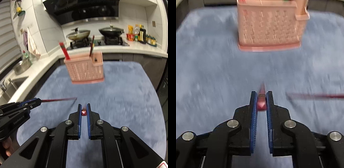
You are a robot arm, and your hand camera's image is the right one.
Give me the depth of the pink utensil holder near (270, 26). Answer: about 33.6 cm
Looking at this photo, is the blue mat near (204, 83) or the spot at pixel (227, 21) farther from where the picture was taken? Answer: the spot at pixel (227, 21)
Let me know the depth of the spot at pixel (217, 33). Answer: about 42.8 cm
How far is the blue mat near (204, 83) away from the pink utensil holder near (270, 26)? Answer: about 21.3 cm
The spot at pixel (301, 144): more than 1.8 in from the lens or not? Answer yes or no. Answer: yes
